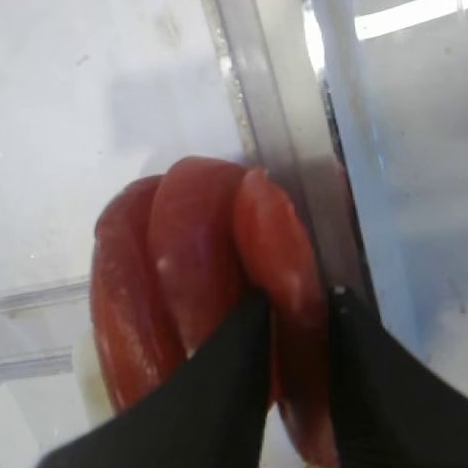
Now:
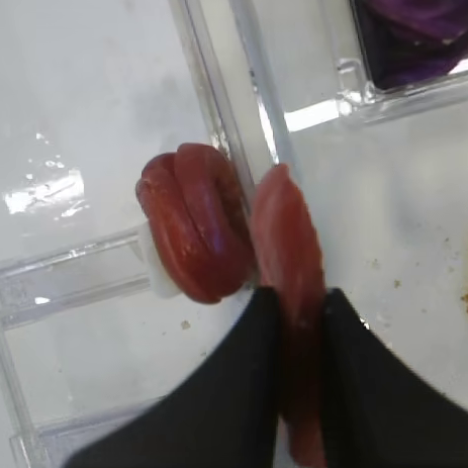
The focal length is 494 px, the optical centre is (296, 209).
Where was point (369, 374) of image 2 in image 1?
on the gripper
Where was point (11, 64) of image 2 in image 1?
out of view
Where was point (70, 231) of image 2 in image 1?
[32, 266]
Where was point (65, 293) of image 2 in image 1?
[34, 350]
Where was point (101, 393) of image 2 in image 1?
out of view
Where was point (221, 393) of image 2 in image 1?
on the gripper
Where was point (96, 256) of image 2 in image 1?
[71, 304]
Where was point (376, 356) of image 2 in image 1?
on the gripper
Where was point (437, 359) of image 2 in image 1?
out of view
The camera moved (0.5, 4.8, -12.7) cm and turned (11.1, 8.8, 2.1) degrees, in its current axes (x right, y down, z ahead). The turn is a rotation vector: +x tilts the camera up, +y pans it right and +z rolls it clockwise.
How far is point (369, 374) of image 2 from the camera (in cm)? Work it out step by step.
Same point in image 1: it moves with the camera, so can't triangulate
Depth: about 7.8 cm
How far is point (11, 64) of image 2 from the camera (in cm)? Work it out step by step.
Same point in image 1: out of view, so can't triangulate
Depth: about 29.3 cm
